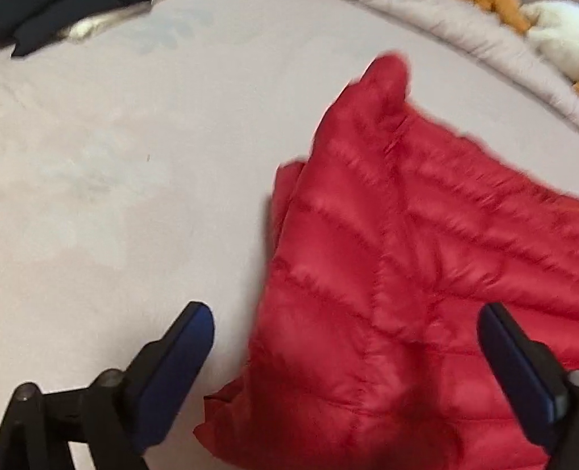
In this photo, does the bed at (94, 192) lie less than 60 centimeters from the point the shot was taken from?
yes
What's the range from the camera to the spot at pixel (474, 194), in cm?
19.3 centimeters
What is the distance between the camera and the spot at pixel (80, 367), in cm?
16.6 centimeters
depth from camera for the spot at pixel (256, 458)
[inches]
4.5 inches
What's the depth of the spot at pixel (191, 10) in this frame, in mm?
407 millimeters
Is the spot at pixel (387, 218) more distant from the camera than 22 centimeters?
no
